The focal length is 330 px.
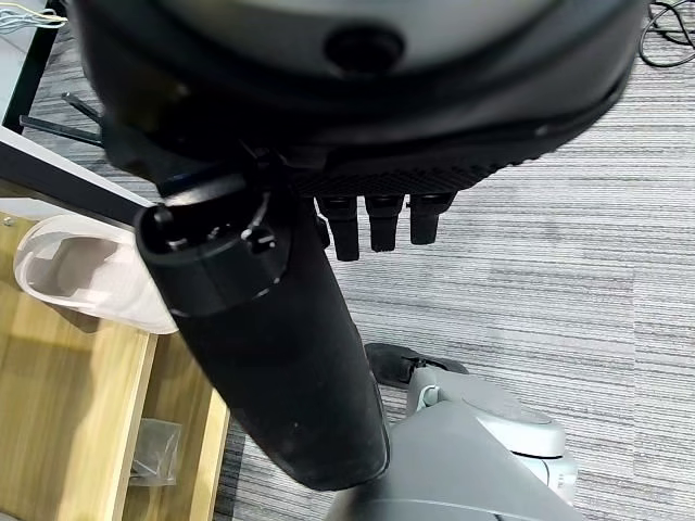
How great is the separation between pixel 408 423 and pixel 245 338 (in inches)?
5.37

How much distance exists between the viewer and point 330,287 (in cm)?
7.3

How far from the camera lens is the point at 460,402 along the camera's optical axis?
26.9 cm

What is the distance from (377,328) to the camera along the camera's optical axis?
58.4 cm

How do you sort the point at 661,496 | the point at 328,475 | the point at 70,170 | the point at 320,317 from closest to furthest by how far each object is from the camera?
the point at 320,317 < the point at 328,475 < the point at 70,170 < the point at 661,496

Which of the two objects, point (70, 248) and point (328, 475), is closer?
point (328, 475)

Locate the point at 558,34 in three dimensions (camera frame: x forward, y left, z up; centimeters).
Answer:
(4.1, -2.7, 3.0)

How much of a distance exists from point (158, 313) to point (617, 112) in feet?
2.476

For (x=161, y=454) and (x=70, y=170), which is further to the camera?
(x=161, y=454)

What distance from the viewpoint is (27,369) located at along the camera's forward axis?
366 mm

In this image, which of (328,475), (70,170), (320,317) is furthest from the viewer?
(70,170)

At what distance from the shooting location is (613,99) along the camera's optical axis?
51 mm

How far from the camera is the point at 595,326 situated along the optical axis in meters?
0.518

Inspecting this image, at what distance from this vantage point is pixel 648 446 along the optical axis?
0.476 meters

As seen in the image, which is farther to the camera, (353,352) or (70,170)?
(70,170)

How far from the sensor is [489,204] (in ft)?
1.916

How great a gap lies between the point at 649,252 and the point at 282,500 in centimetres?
71.9

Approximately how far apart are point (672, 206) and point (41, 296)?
84.3 cm

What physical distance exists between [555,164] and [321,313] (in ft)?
2.139

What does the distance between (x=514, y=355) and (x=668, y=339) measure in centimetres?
22.0

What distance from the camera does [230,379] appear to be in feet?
0.222

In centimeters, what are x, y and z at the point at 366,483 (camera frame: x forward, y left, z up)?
(11.2, -0.7, -7.2)

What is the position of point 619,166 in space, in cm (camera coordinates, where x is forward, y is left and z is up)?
(54.7, -45.5, 17.5)
